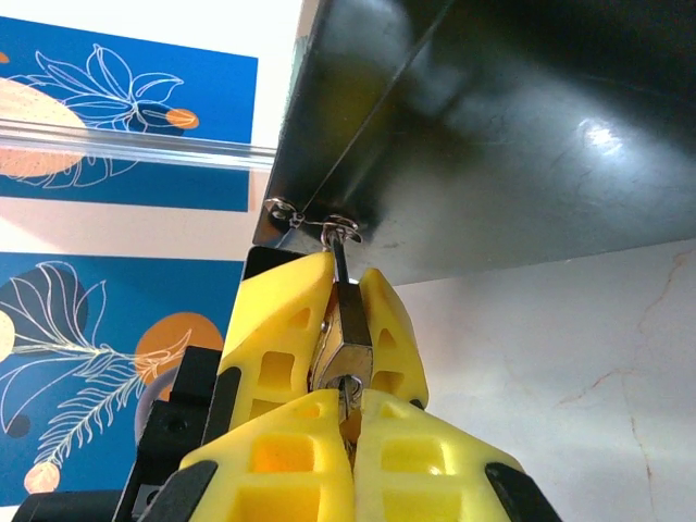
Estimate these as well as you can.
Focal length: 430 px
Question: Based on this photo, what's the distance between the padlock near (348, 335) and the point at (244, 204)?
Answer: 84.0 centimetres.

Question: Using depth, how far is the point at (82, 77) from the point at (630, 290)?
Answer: 82.9 centimetres.

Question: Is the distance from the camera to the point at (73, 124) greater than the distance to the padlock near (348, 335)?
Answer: Yep.

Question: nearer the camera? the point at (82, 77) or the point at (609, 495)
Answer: The point at (609, 495).

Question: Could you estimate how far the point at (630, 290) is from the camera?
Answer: 16.0 centimetres.

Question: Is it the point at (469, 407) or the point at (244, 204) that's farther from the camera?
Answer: The point at (244, 204).

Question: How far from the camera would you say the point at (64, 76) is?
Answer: 69.6 centimetres.

